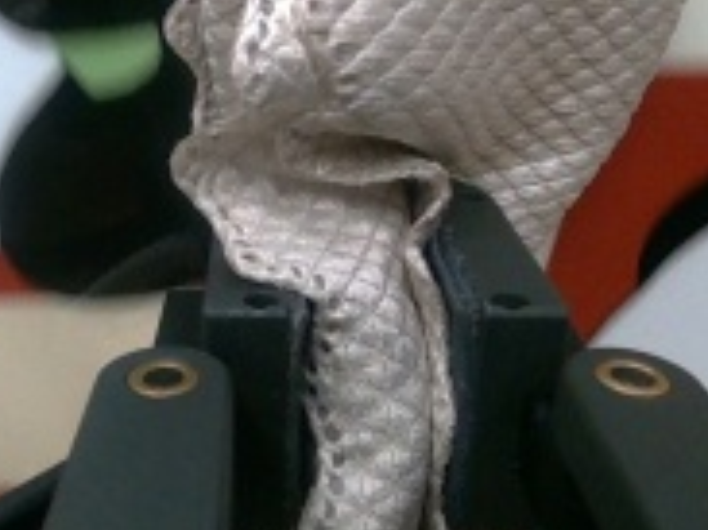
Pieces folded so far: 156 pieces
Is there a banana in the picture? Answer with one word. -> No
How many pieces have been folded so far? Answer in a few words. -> 156 pieces
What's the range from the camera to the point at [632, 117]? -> ~4.0 inches
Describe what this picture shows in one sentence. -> A dark gripper holds a pale, quilted-looking piece of material with small holes along its edge, in front of a blurry background with red, black and green areas.
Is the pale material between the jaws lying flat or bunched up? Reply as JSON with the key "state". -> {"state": "bunched up"}
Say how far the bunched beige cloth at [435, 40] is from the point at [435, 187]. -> ~0.6 inches
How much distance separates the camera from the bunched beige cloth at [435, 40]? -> ~3.2 inches
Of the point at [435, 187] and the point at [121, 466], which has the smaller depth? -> the point at [121, 466]
